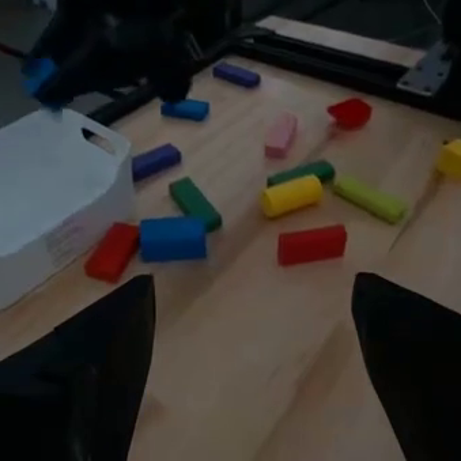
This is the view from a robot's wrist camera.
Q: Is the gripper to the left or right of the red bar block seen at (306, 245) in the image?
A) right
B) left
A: B
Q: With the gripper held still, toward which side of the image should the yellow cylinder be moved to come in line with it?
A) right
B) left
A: B
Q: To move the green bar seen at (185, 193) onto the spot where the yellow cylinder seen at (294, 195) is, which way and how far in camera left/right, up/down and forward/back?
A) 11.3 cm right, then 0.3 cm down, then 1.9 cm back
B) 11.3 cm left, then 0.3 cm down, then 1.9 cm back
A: A
